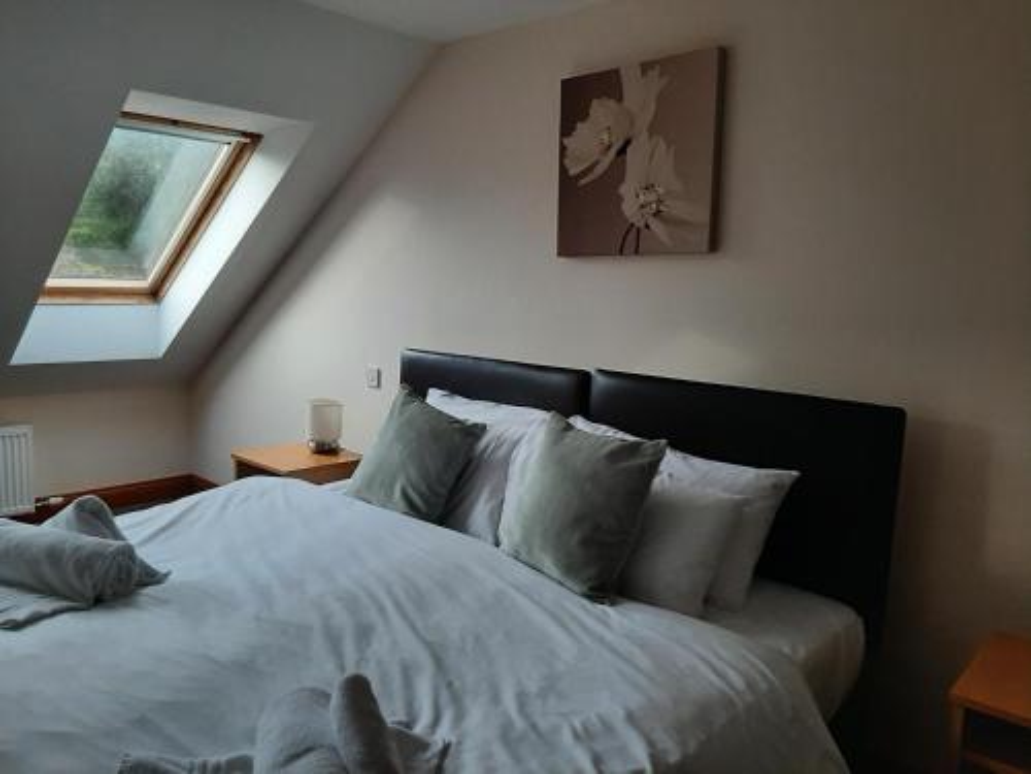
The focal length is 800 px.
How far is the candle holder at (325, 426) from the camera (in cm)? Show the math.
Edge pixels: (325, 398), (323, 454)
True size ≈ 26.0 cm
Size in pixels = √((325 - 323)² + (454 - 398)²) = 56 px
Depth = focal length · true size / size in pixels = 800 · 26.0 / 56 = 371.4 cm
